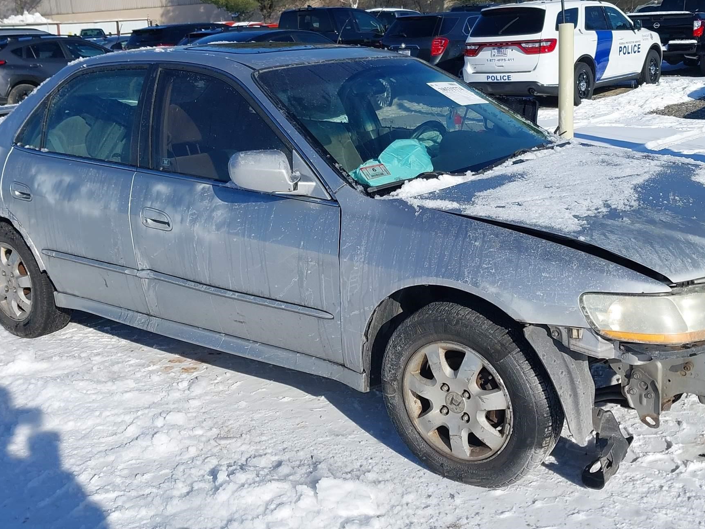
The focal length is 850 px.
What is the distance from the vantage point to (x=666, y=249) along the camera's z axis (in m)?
2.96

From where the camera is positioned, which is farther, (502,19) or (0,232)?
(502,19)

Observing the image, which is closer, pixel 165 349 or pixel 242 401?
pixel 242 401

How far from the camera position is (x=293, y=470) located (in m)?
3.57

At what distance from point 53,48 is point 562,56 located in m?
14.6

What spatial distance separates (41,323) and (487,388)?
299 centimetres

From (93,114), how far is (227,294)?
1.53m

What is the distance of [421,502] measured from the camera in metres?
3.30

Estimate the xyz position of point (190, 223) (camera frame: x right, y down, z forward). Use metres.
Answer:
(-0.75, -0.19, 4.00)

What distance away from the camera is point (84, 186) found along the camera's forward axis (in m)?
4.53

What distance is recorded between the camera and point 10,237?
5.10 m

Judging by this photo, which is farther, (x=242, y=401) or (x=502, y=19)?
(x=502, y=19)

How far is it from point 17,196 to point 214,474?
225 cm

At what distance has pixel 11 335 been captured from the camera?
5343 millimetres

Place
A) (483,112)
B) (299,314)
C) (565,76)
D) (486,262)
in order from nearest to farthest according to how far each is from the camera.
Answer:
(486,262)
(299,314)
(483,112)
(565,76)

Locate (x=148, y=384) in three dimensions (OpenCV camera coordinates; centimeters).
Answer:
(-105, 62, 452)

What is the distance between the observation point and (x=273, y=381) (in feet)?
14.7

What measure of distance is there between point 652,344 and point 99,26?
2279 inches

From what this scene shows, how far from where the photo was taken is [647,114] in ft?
41.4

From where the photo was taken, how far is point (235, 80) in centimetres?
401

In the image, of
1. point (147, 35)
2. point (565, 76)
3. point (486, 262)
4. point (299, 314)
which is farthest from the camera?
point (147, 35)

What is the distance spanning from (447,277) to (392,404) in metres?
0.64

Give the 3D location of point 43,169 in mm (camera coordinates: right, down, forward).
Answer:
(-1706, -533, 4818)
